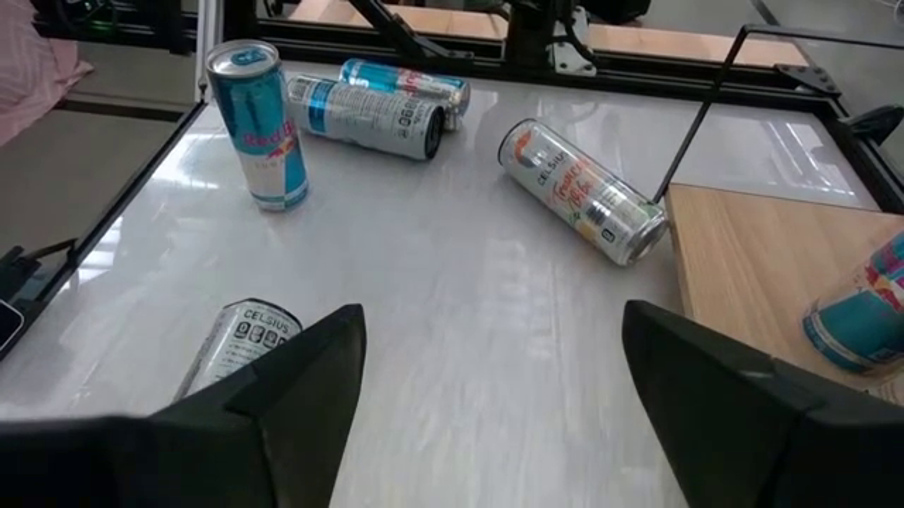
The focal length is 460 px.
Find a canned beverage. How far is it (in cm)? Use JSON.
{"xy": [613, 216], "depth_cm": 36.3}
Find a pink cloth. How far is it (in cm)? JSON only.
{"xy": [43, 69], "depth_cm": 185.3}
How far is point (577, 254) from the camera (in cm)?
39.8
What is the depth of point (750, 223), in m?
0.367
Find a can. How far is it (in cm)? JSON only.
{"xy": [243, 61], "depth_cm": 32.8}
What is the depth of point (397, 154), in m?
0.474
